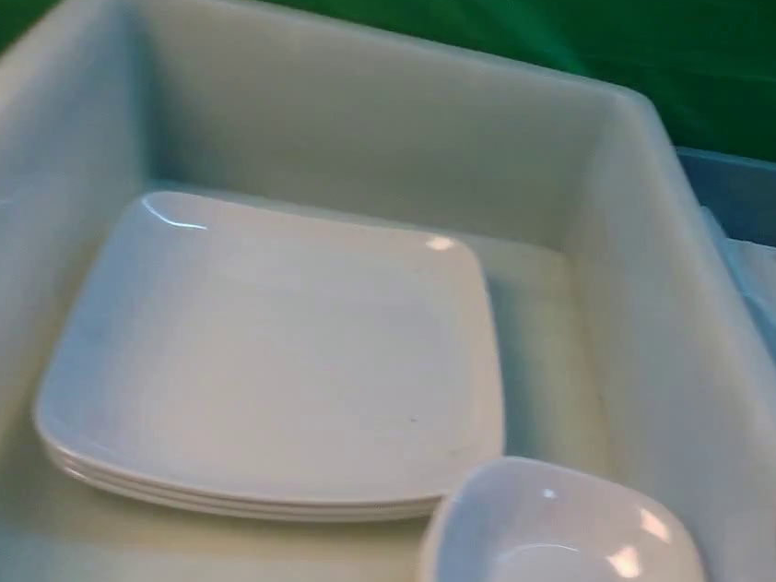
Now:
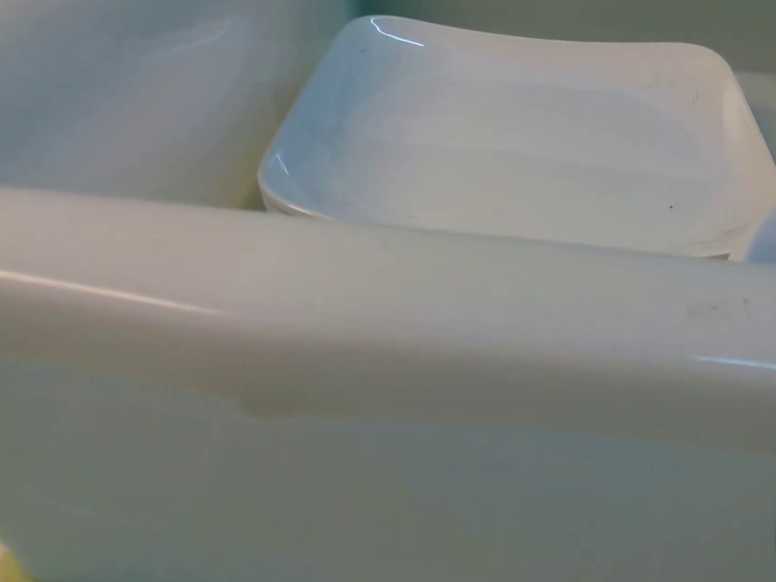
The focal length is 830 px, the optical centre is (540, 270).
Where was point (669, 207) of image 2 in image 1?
[411, 416]
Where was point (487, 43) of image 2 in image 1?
[269, 227]
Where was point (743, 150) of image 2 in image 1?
[479, 361]
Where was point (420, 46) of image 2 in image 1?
[203, 232]
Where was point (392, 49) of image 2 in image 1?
[175, 236]
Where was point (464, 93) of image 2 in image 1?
[242, 286]
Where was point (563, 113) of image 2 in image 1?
[332, 309]
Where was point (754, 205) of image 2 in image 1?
[478, 423]
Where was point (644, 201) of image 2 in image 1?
[391, 410]
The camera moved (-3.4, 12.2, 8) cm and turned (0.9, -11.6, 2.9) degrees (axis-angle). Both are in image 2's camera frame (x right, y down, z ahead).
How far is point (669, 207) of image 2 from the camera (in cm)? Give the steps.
In image 1: (411, 416)
Lens distortion: small
Corrected for the turn = (411, 416) rotated by (-0.9, 11.6, -2.9) degrees = (588, 430)
Shift in y = 430 - 207 = 223 px
Pixels from centre = 430 - 270 = 160 px
Depth = (focal length * move down - pixels from centre * move ahead) / shift = (830 * 12.2 - 160 * 8) / 223 = (10126 - 1280) / 223 = 8846 / 223 = 39.7 cm
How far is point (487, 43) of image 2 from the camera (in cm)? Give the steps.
In image 1: (269, 227)
Lens distortion: small
Corrected for the turn = (269, 227) rotated by (-0.9, 11.6, -2.9) degrees = (444, 251)
Shift in y = 251 - 43 = 208 px
Pixels from centre = 251 - 270 = -19 px
Depth = (focal length * move down - pixels from centre * move ahead) / shift = (830 * 12.2 - (-19) * 8) / 208 = (10126 - (-152)) / 208 = 10278 / 208 = 49.4 cm
